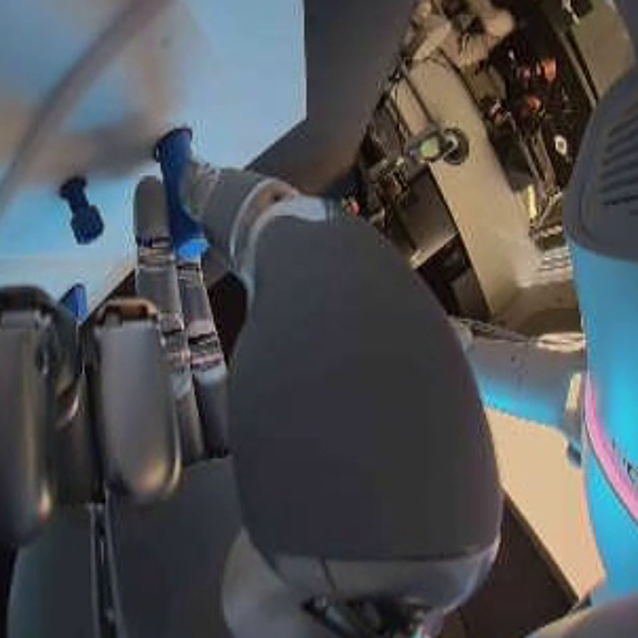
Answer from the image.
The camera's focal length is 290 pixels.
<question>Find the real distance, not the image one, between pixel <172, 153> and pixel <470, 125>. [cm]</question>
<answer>307</answer>
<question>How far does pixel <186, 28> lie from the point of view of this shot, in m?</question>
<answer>0.07</answer>
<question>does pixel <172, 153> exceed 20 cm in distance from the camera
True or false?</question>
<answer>False.</answer>
